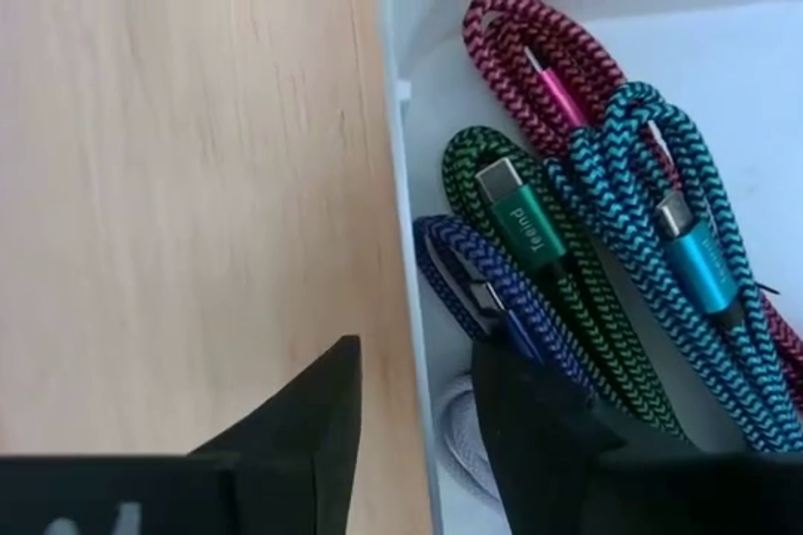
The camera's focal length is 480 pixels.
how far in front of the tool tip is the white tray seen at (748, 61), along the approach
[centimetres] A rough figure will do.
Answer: 3
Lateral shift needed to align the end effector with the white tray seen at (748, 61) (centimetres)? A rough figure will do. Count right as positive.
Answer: 8
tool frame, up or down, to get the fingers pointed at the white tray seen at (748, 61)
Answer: up
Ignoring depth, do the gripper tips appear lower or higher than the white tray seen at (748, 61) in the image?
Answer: lower
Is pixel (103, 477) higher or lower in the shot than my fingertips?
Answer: lower
